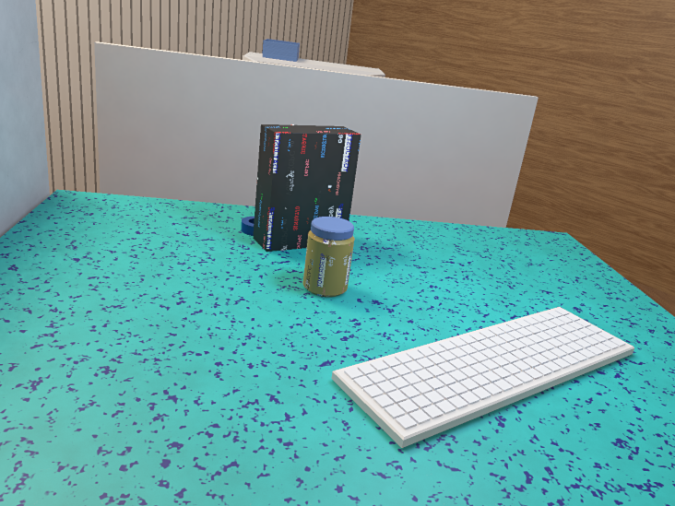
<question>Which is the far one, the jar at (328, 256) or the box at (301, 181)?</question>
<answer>box</answer>
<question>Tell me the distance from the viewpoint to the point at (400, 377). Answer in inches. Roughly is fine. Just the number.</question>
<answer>26</answer>
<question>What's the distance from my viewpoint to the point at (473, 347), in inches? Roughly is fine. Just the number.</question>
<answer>30</answer>
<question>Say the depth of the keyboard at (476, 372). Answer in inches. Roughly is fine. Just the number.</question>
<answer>27</answer>
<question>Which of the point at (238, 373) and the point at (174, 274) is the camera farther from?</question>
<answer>point at (174, 274)</answer>
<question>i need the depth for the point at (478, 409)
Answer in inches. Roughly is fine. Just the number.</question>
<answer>25</answer>
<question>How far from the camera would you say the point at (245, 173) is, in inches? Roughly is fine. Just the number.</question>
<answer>61</answer>
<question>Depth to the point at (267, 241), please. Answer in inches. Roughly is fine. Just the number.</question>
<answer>39</answer>
